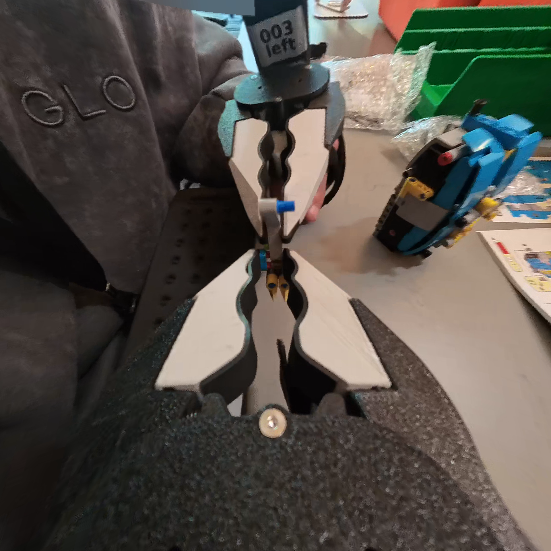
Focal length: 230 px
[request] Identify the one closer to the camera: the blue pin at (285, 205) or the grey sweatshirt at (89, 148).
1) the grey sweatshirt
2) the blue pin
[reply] 2
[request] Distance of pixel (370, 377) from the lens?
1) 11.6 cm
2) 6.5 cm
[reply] 2
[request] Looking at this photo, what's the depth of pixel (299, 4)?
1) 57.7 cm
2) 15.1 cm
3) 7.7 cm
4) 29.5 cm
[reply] 2
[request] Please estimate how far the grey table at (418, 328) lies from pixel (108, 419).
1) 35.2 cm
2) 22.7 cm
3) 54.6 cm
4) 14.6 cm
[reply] 2
